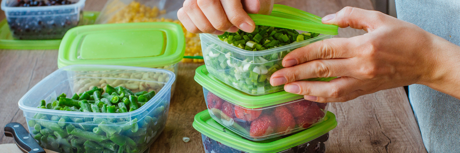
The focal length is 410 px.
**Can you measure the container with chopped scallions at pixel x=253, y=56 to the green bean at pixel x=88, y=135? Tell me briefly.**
Close to 20.6 cm.

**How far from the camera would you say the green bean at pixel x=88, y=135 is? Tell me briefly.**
Roughly 44.8 cm from the viewpoint.

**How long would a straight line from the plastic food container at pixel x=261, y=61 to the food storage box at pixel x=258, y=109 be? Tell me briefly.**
roughly 5.3 cm

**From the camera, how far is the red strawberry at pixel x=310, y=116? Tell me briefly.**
42.3 cm or so.

